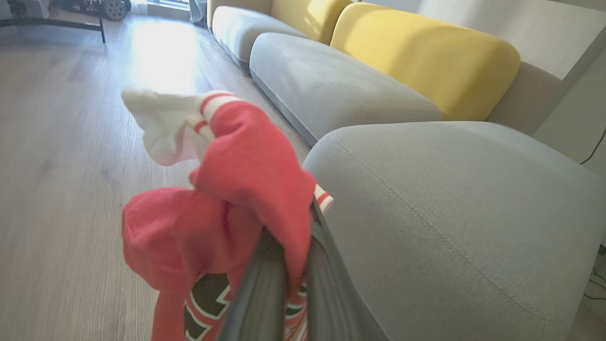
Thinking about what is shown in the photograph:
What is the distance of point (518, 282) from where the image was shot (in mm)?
306

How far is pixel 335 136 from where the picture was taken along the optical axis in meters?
0.57

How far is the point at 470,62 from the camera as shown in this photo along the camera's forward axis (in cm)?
97.7

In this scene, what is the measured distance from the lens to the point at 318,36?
71.77 inches

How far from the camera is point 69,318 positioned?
41.2cm

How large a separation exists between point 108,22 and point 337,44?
2.21m

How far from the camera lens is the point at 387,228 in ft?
1.35

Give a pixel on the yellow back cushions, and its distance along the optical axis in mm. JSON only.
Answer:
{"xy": [426, 52], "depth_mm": 1127}

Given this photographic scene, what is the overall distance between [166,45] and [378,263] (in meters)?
2.31

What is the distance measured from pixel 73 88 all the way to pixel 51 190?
0.73 m

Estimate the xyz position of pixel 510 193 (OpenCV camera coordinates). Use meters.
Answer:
(0.420, 0.060, 0.451)

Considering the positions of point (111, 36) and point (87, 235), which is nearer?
point (87, 235)

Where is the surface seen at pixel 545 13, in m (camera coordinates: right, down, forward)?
(1.101, -0.676, 0.964)

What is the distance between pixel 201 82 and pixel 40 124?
823 millimetres

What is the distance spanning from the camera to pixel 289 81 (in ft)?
3.75

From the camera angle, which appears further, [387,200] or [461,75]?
[461,75]

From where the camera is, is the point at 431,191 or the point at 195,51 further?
the point at 195,51

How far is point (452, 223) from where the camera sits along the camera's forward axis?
37.2cm
